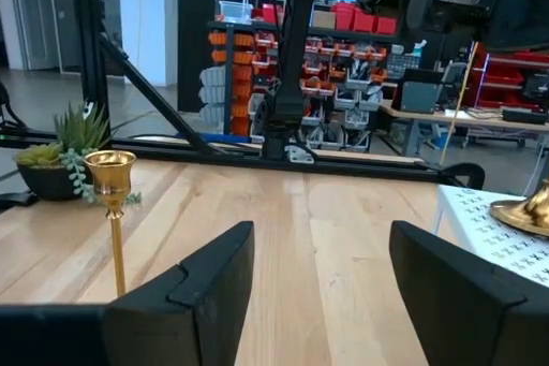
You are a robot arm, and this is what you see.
the gold candle stick holder at 109,162 lateral offset from the fingertips: Left by 13.4cm.
the gold candle stick holder at 109,162 forward separation from fingertips along the gripper's axis: 13.2cm.
